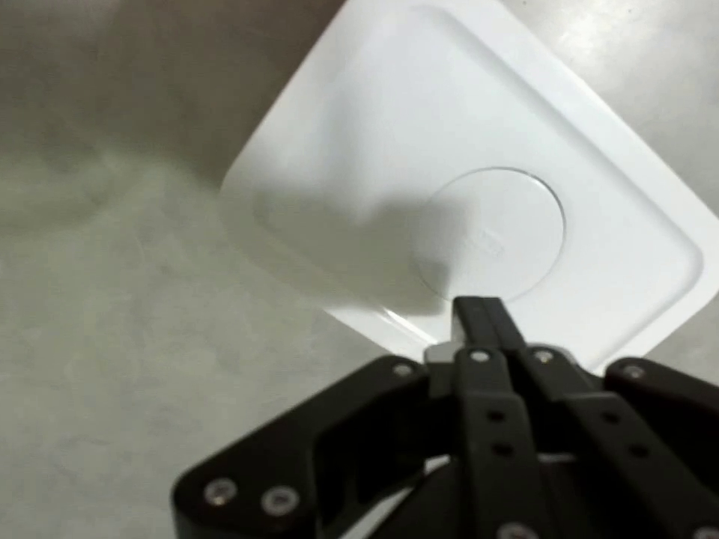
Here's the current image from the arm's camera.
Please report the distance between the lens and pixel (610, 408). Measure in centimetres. 9.8 cm
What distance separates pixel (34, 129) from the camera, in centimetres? 31.5 cm
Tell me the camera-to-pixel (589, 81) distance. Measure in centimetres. 31.0 cm
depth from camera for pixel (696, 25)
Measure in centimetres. 29.5 cm
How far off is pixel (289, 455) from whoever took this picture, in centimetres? 9.4 cm
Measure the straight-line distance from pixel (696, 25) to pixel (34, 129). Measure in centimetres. 37.0 cm
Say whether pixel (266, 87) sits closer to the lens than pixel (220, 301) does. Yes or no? Yes
